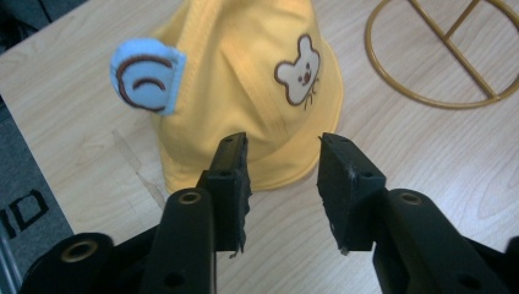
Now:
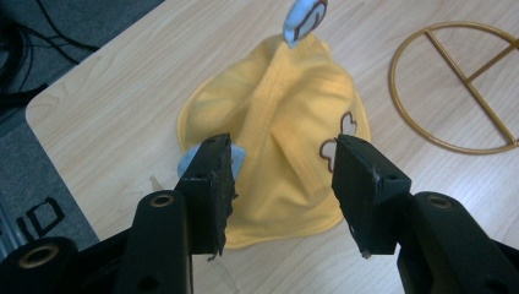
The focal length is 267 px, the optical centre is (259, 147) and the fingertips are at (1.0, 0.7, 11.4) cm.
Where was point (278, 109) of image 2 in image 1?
[225, 17]
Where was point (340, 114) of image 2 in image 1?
[297, 34]
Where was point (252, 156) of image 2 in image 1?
[193, 63]
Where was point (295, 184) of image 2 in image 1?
[250, 113]
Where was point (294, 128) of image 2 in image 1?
[247, 47]
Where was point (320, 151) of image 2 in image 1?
[274, 73]
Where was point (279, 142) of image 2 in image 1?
[230, 61]
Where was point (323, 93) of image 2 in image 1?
[278, 11]
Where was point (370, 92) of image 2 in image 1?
[345, 49]
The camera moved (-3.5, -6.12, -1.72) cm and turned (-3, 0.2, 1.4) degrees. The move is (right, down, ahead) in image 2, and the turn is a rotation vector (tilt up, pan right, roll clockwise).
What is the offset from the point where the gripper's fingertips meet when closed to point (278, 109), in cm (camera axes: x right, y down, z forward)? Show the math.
Same point in image 1: (225, 17)
Lens distortion: small
With the camera's turn undone = (225, 17) rotated by (3, -0.2, -1.4) degrees = (220, 0)
Parallax in y = 0 - 109 = -109 px
Pixels from centre = 0 - 147 = -147 px
Depth = (focal length · move down - pixels from centre · move ahead) / parallax = (267 · (-6.12) - (-147) · (-1.72)) / (-109) = (-1634.04 - 252.84) / (-109) = -1886.88 / (-109) = 17.3 cm
Right of the camera = (x - centre x) · depth / focal length = (278 - 259) · 17.3 / 267 = 1.2 cm
Down from the camera = (y - centre y) · depth / focal length = (109 - 147) · 17.3 / 267 = -2.5 cm
Offset = (right, down, depth) - fingertips = (1.2, -2.5, 17.3) - (1.0, 0.7, 11.4) = (0.2, -3.2, 5.9) cm
If I closed now, would that point be between the fingertips? no
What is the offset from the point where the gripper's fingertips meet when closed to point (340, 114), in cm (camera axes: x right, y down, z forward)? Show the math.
Same point in image 1: (297, 34)
Lens distortion: small
With the camera's turn undone = (297, 34) rotated by (3, -0.2, -1.4) degrees = (294, 16)
Parallax in y = 16 - 114 = -98 px
Pixels from centre = 16 - 147 = -131 px
Depth = (focal length · move down - pixels from centre · move ahead) / parallax = (267 · (-6.12) - (-131) · (-1.72)) / (-98) = (-1634.04 - 225.32) / (-98) = -1859.36 / (-98) = 19.0 cm
Right of the camera = (x - centre x) · depth / focal length = (340 - 259) · 19.0 / 267 = 5.8 cm
Down from the camera = (y - centre y) · depth / focal length = (114 - 147) · 19.0 / 267 = -2.3 cm
Offset = (right, down, depth) - fingertips = (5.8, -2.3, 19.0) - (1.0, 0.7, 11.4) = (4.8, -3.0, 7.6) cm
If I closed now, would that point be between the fingertips? no
